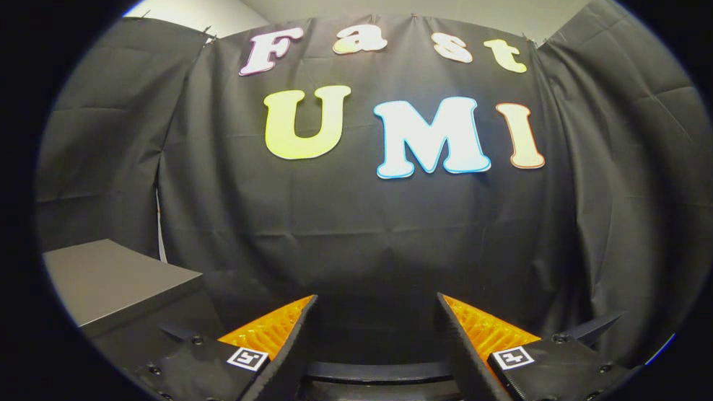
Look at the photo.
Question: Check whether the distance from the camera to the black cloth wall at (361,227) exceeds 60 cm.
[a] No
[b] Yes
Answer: b

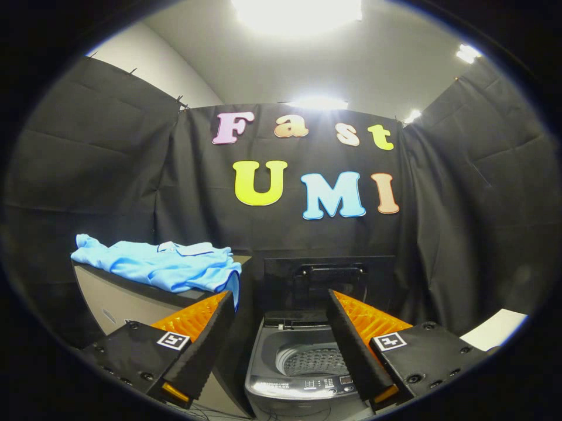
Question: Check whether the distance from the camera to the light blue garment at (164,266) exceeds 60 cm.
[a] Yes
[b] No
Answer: b

